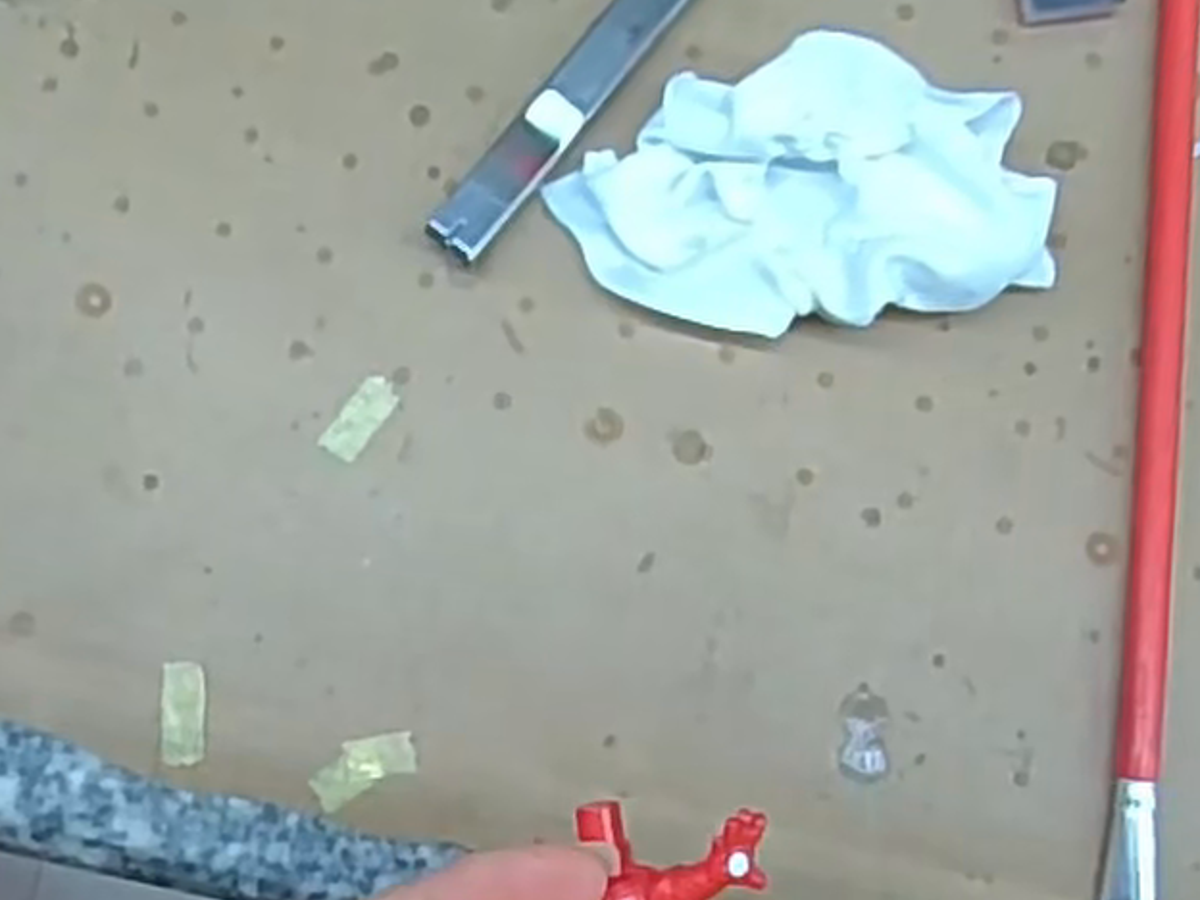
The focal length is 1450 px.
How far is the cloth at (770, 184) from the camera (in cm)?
27.6
